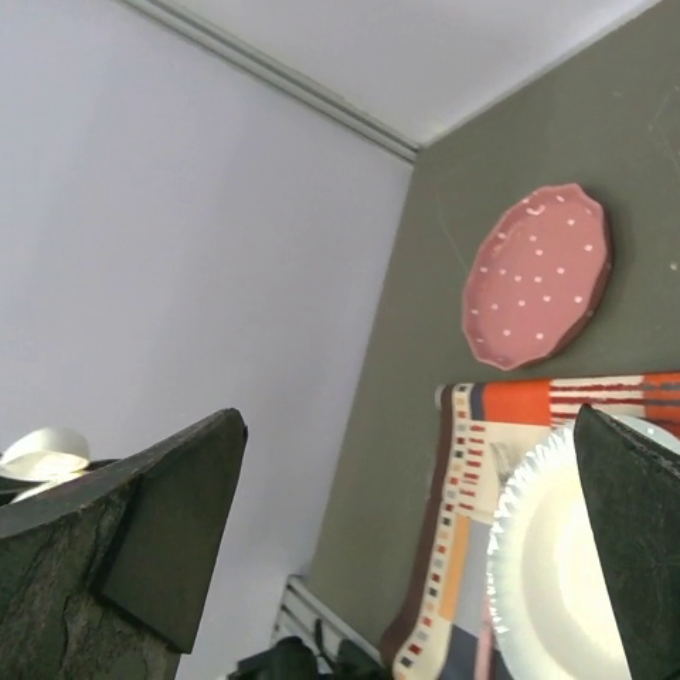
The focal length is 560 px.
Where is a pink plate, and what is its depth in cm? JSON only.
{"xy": [541, 268], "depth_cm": 56.2}
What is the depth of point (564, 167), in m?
0.60
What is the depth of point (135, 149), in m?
0.75
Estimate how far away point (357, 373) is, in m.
0.90
